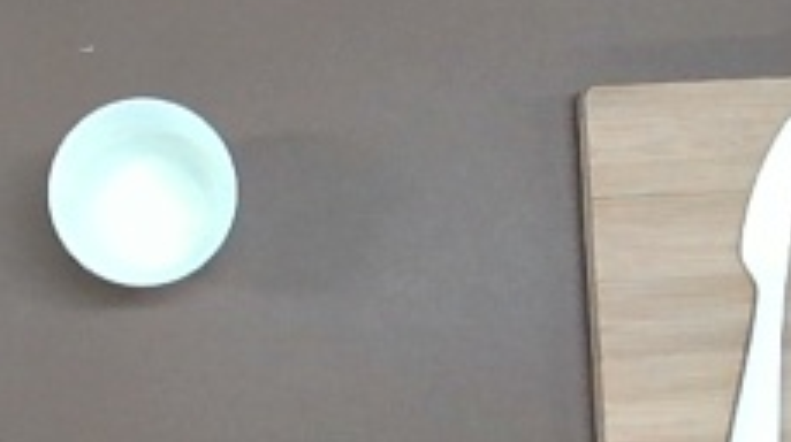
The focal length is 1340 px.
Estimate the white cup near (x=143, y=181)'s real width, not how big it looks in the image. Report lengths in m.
0.076 m
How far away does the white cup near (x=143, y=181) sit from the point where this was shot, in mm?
566 mm
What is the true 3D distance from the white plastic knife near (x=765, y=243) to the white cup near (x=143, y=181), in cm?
28.4 cm
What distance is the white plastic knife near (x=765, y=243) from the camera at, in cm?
61.3 cm
